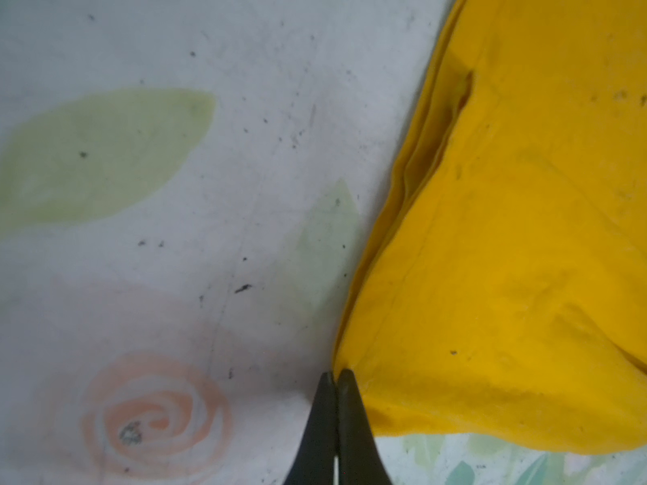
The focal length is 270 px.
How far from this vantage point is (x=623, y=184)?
0.116 m

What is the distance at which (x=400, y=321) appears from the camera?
0.103 meters

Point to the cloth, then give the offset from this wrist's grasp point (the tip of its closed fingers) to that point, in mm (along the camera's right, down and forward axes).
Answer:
(526, 273), offset (80, -36, 14)

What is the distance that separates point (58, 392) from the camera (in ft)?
0.265

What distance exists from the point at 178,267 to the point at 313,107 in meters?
0.058

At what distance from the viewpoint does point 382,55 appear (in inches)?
3.19

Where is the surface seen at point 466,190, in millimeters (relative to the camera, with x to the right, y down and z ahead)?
(52, -18, 96)

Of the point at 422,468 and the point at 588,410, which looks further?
the point at 588,410

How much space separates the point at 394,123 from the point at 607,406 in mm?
198

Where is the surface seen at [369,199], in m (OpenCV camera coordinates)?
(0.016, -0.014, 0.091)

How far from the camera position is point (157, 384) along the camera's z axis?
0.286 ft

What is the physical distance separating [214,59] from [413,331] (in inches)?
4.16

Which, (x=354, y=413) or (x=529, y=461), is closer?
(x=354, y=413)

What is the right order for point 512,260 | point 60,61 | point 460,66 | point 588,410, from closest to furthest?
1. point 60,61
2. point 460,66
3. point 512,260
4. point 588,410

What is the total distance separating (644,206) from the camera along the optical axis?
0.404ft

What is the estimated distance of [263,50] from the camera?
73mm

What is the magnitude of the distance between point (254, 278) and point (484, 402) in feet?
0.396

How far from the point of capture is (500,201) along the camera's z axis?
0.099 meters
